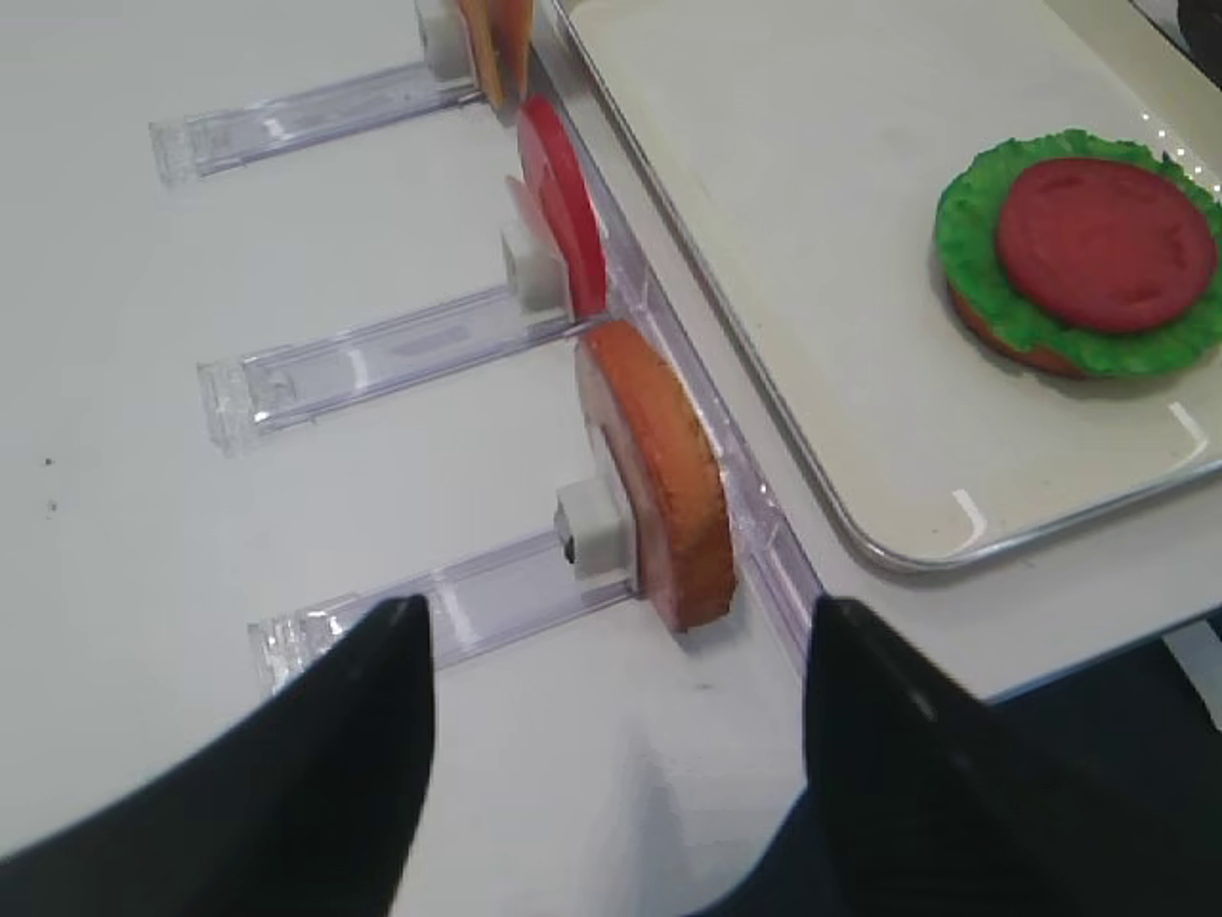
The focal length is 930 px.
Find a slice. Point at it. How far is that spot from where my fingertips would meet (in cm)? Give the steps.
Where the fingertips would meet: pixel (621, 633), depth: about 12.1 cm
Slice: pixel (634, 400), depth: about 25.3 cm
Ahead = object depth - fingertip depth = 25.3 - 12.1 = 13.2 cm
Right of the fingertips: about 0.5 cm
Down from the fingertips: about -3.3 cm
Straight-line distance = sqrt(ahead^2 + right^2 + down^2) = sqrt(13.2^2 + 0.5^2 + (-3.3)^2) = 13.6 cm
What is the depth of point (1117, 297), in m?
0.347
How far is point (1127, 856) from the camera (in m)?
0.064
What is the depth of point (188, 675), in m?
0.314
